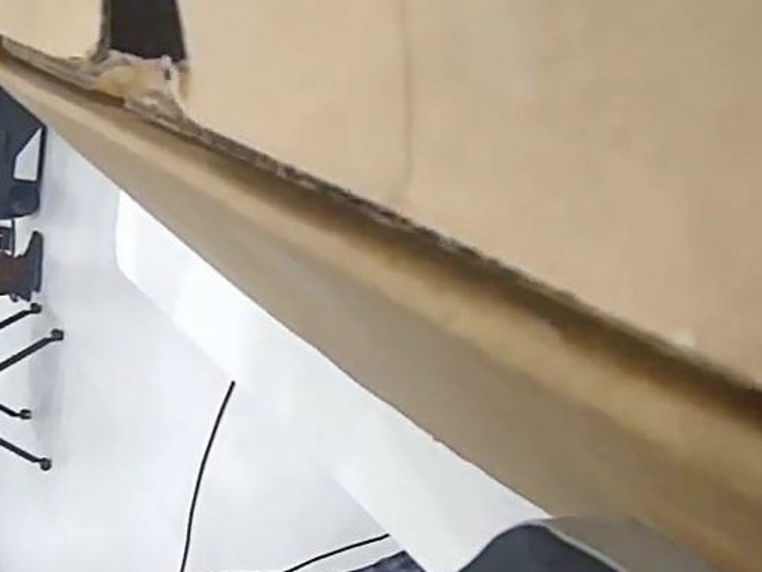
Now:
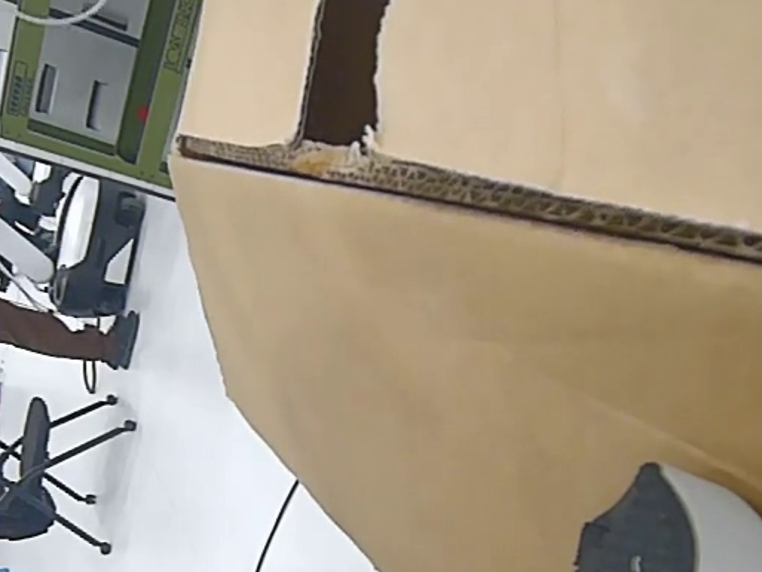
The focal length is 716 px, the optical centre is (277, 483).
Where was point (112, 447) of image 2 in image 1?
[40, 359]
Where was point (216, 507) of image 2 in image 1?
[153, 415]
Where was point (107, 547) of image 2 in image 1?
[47, 462]
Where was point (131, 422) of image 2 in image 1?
[58, 331]
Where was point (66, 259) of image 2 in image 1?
out of view
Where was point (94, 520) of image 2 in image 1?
[30, 435]
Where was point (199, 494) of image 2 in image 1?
[136, 402]
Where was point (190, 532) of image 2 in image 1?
[130, 442]
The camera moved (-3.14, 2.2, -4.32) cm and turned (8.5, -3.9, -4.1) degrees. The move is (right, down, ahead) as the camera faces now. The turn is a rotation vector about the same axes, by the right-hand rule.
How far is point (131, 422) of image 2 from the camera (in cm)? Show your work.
In image 1: (58, 331)
Lens distortion: small
With the camera's turn undone = (58, 331) rotated by (-8.5, 3.9, 4.1) degrees = (122, 428)
Shift in x = 122 - 131 = -9 px, too small to triangulate
Estimated depth ≈ 311.8 cm
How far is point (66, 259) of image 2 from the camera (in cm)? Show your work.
In image 1: out of view, so can't triangulate
Estimated depth ≈ 340.0 cm
